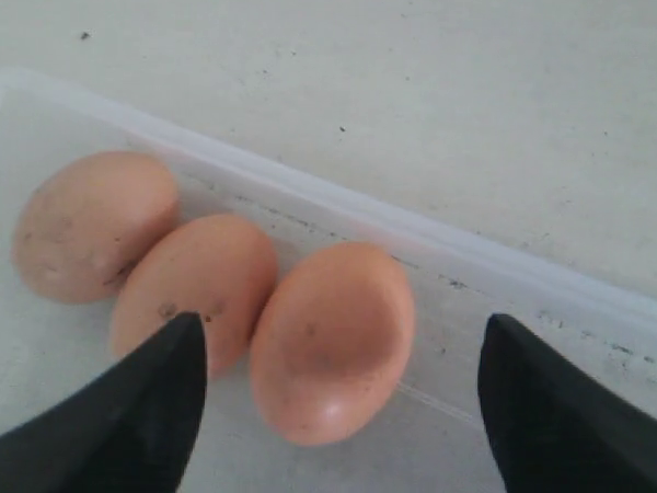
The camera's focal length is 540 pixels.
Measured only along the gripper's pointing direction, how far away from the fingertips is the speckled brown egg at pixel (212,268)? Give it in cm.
Roughly 3.8 centimeters.

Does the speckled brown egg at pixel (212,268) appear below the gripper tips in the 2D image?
No.

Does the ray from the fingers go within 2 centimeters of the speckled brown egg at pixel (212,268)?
no

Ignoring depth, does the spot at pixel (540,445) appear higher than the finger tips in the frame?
No.

